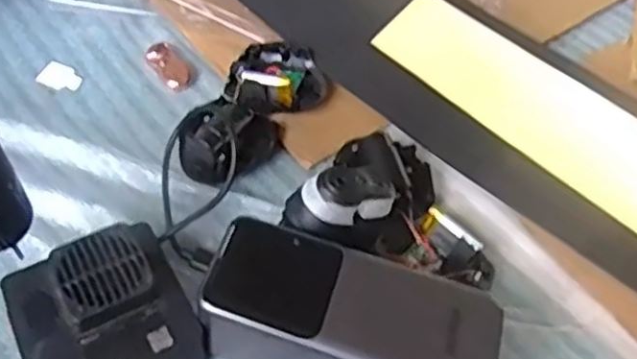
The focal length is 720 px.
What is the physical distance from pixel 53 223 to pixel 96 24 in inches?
6.17

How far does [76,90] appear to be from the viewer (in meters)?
0.459

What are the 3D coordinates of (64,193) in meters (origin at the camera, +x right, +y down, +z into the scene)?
(-0.144, 0.008, 0.400)

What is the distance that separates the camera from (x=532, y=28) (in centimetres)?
53.1

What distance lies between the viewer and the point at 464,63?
0.473 m

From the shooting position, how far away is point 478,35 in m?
0.477

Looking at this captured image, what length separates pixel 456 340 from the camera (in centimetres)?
32.3

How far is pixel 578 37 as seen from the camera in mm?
559

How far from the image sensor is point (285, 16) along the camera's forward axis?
48.1 cm

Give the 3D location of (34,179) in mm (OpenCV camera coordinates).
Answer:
(-163, 0, 401)

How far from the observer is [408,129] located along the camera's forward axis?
46.3 cm

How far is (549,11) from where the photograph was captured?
1.773 ft

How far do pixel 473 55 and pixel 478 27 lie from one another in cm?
2.0

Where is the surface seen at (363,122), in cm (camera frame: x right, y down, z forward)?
(2.7, -3.6, 45.5)

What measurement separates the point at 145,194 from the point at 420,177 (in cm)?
15.7
